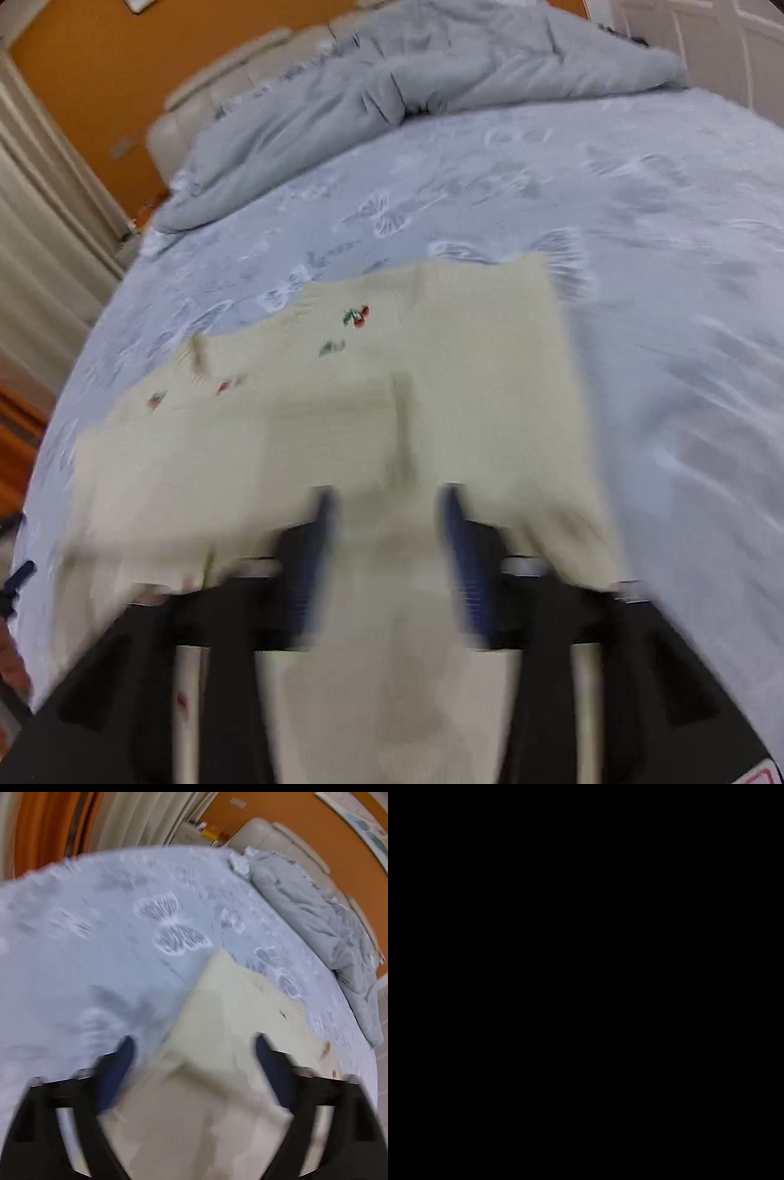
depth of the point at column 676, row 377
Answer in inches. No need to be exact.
Approximately 7 in
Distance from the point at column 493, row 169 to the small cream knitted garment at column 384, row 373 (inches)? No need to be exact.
Approximately 13 in
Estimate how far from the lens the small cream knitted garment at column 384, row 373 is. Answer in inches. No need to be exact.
Approximately 9 in
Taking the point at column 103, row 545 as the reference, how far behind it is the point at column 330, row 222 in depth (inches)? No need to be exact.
Approximately 8 in
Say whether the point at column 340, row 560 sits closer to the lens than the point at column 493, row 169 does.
Yes
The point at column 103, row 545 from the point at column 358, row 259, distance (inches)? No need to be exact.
Approximately 14 in
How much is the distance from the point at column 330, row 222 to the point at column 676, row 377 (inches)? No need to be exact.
Approximately 16 in
